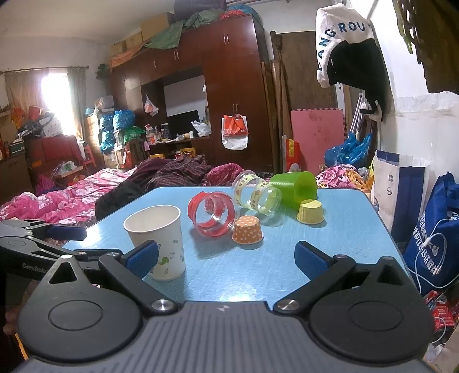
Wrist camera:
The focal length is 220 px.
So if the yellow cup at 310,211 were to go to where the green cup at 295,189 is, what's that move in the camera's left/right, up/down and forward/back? 1.3 cm left / 3.8 cm up / 4.1 cm forward
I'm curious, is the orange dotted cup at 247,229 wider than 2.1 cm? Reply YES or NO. YES
